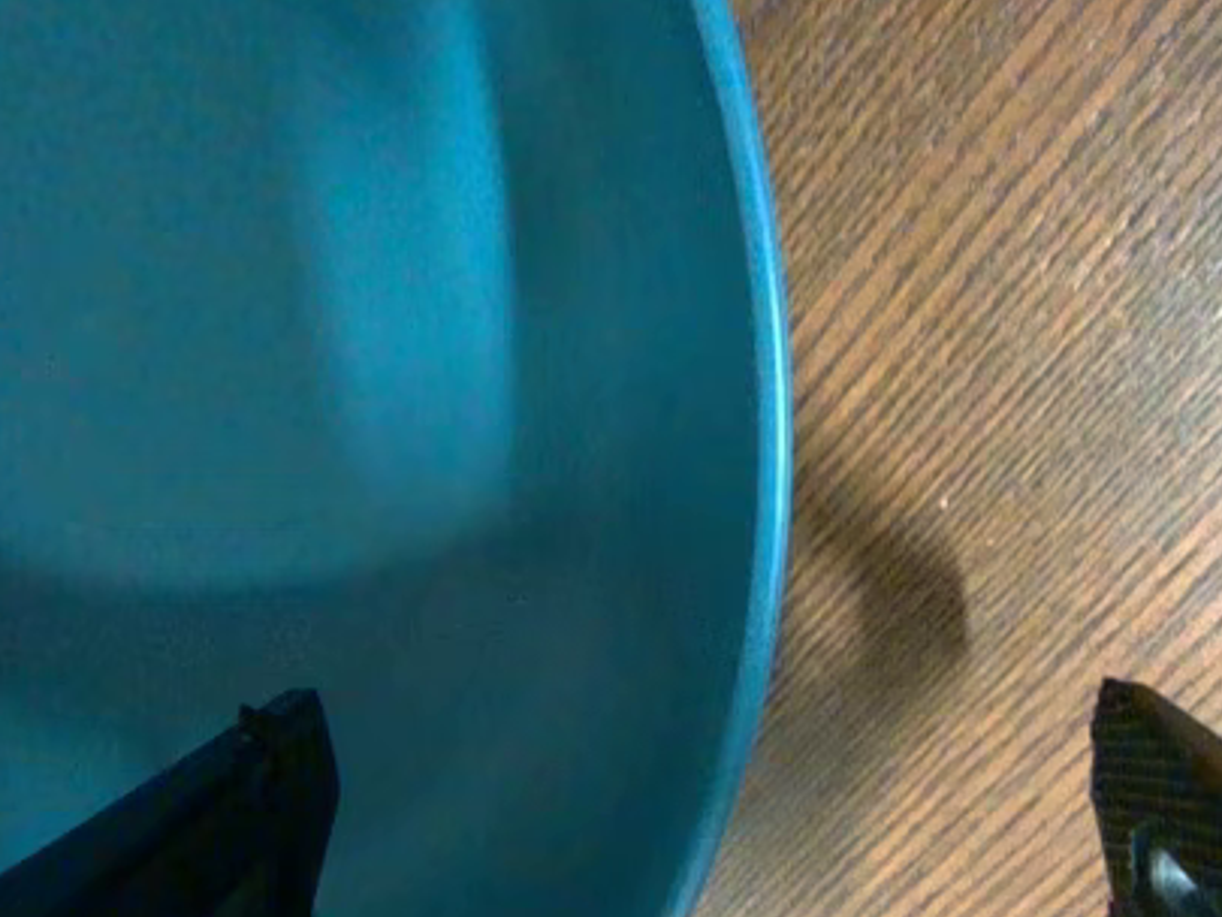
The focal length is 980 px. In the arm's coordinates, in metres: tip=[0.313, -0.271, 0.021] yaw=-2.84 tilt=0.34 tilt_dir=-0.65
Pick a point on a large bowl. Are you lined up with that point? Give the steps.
Large bowl: pixel (257, 294)
Going straight down, the gripper lands at: (735, 626)
Error right in the image: about -0.064 m
Error up in the image: about 0.041 m
Image right, in the arm's axes = (cos(yaw), sin(yaw)) = (cos(-2.84), sin(-2.84)) = (-0.955, -0.297)
Image up, in the arm's axes = (-sin(yaw), cos(yaw)) = (0.297, -0.955)
Move = error right * image right + error up * image up = -0.064 * (-0.955, -0.297) + 0.041 * (0.297, -0.955) = (0.073, -0.020) m
Target = tip + move = (0.313, -0.271) + (0.073, -0.020) = (0.386, -0.291) m
Distance to move = sqrt(0.073^2 + (-0.020)^2) = 0.076 m
Lined up (within 0.02 m)? 0.076 >= 0.02, so no
